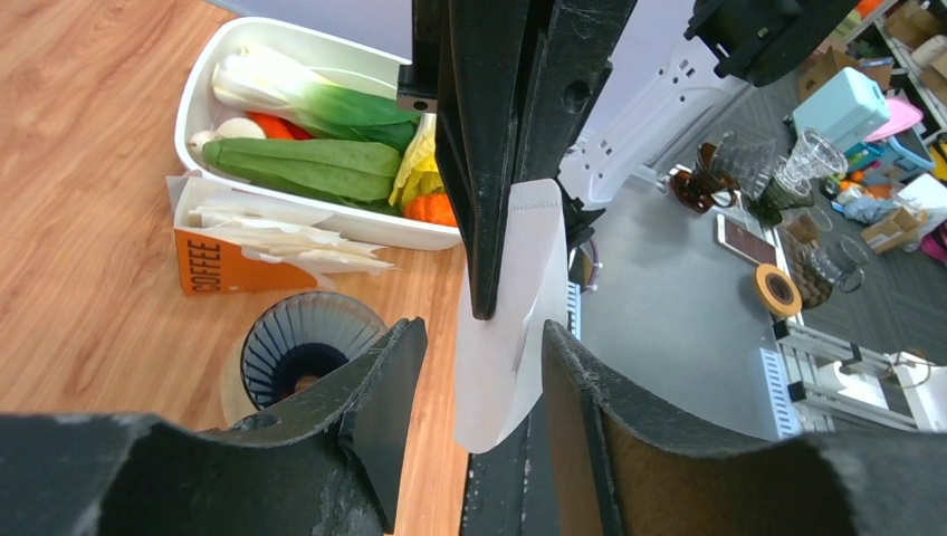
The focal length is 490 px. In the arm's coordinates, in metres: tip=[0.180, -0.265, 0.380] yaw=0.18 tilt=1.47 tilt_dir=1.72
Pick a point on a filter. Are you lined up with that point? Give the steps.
Filter: pixel (317, 329)
Going straight down, the gripper lands at: (340, 498)
Error right in the picture: about -0.048 m
Error up in the picture: about 0.090 m
Picture right, in the arm's axes = (cos(yaw), sin(yaw)) = (cos(0.18), sin(0.18)) = (0.984, 0.179)
Picture up, in the arm's axes = (-sin(yaw), cos(yaw)) = (-0.179, 0.984)
Move = error right * picture right + error up * picture up = -0.048 * (0.984, 0.179) + 0.090 * (-0.179, 0.984) = (-0.063, 0.080) m
New position = tip + move = (0.180, -0.265) + (-0.063, 0.080) = (0.117, -0.185) m
Distance to move = sqrt((-0.063)^2 + 0.080^2) = 0.102 m
Lined up (within 0.02 m)? 0.102 >= 0.02, so no
